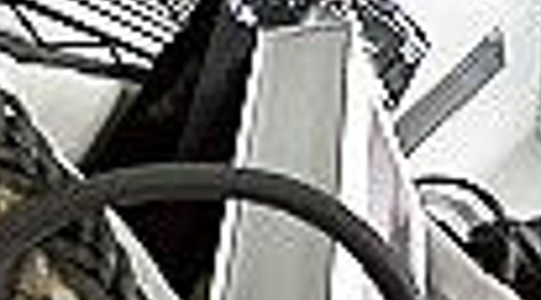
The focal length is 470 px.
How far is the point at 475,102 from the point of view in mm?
2018

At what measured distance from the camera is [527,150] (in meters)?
3.435

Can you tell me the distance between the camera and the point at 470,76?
1728 mm

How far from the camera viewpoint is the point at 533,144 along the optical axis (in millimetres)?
3437

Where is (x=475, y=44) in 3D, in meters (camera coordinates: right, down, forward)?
(0.696, -0.358, 1.532)

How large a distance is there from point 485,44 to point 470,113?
0.563m

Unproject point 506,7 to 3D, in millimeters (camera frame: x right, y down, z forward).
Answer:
(760, -457, 1434)

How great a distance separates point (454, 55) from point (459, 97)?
0.409 m

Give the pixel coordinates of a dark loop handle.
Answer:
[181, 192]

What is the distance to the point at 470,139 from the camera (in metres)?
2.443

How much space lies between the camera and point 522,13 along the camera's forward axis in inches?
60.88

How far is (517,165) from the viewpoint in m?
3.411

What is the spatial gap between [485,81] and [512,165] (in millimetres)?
1850

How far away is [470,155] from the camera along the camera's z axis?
2717 millimetres
